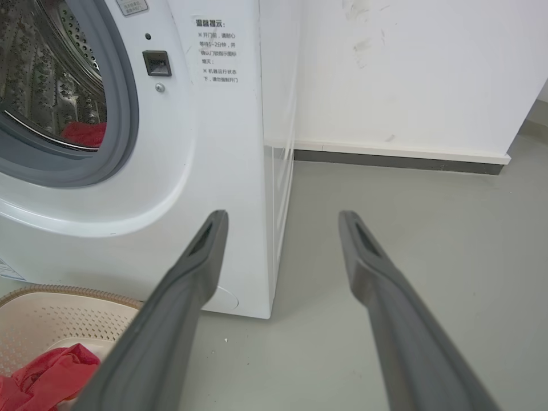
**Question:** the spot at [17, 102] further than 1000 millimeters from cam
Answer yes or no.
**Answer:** No.

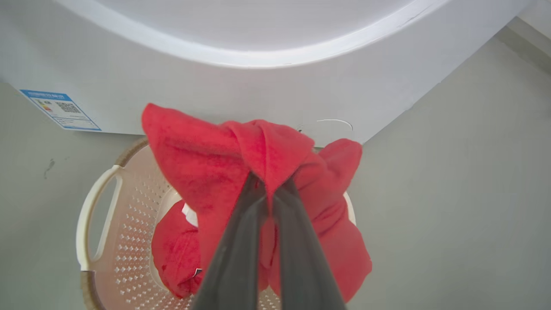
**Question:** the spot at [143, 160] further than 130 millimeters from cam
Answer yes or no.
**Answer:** Yes.

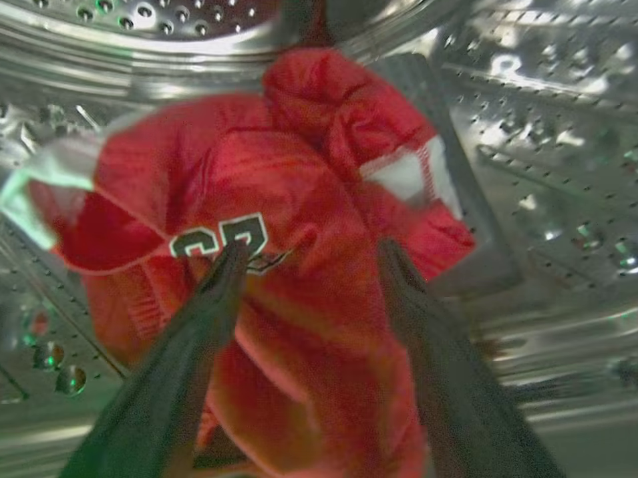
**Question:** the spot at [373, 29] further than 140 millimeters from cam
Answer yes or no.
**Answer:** Yes.

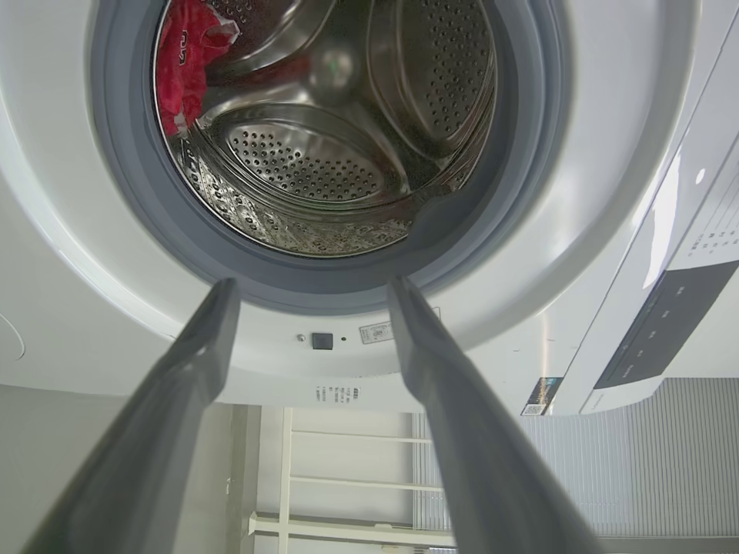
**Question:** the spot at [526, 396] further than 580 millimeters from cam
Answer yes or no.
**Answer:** No.

